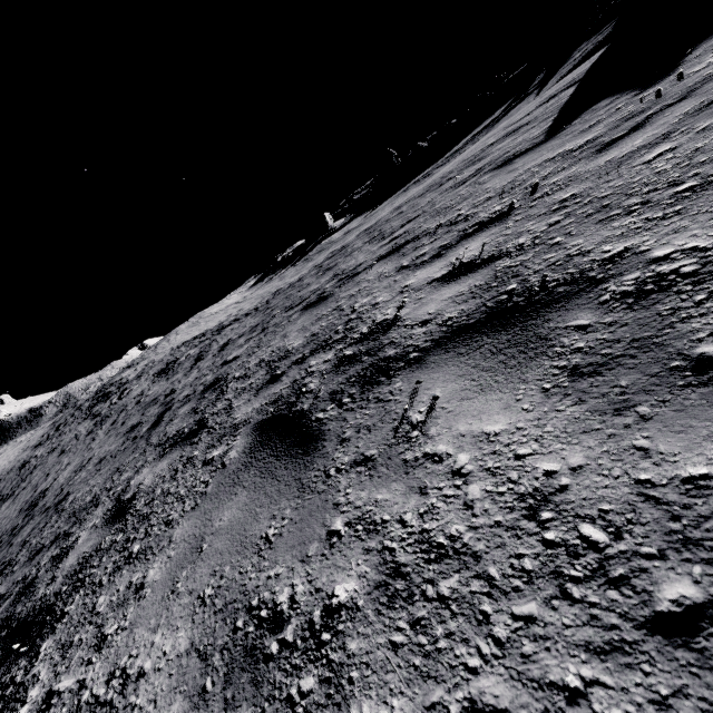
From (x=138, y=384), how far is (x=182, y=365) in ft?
19.2

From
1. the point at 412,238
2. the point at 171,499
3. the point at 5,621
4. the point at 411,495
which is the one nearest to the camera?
the point at 411,495

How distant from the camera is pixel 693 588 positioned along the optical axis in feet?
2.24

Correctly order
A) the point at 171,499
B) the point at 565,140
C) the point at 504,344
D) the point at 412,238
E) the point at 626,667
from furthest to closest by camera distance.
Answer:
the point at 412,238
the point at 565,140
the point at 171,499
the point at 504,344
the point at 626,667

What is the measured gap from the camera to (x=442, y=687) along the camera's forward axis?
31.5 inches

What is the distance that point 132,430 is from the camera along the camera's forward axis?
8.88 m

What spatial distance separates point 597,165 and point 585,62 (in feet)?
48.3

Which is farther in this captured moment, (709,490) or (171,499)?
(171,499)

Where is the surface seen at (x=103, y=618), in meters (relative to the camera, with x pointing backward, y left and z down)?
(-2.08, 1.48, 1.53)

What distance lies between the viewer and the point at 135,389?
714 inches

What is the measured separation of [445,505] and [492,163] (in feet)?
24.5

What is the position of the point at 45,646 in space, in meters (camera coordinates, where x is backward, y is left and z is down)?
(-2.28, 1.99, 1.86)

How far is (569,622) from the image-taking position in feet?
2.48

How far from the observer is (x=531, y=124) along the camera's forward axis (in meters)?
8.08

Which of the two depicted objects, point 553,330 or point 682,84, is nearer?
point 553,330

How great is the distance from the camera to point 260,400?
12.0ft

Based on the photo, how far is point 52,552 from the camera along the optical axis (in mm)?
4211

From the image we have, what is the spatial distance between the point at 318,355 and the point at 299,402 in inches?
32.5

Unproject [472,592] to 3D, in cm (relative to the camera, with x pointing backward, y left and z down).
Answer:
(-92, -30, 61)

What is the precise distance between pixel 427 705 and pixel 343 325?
3.31 metres

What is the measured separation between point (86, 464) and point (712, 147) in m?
12.6

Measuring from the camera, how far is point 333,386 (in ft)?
8.75

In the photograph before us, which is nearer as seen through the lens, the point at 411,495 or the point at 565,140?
the point at 411,495
